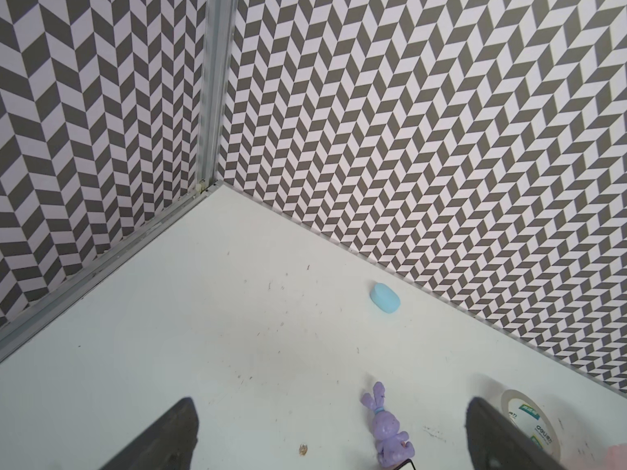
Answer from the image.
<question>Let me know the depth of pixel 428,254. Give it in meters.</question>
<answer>0.586 m</answer>
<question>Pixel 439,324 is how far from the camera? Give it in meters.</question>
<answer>0.538 m</answer>
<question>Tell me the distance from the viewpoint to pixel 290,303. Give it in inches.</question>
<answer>18.1 in</answer>
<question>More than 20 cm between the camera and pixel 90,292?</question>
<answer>yes</answer>
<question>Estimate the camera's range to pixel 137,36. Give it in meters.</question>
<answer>0.348 m</answer>
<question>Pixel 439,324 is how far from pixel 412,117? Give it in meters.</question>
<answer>0.373 m</answer>
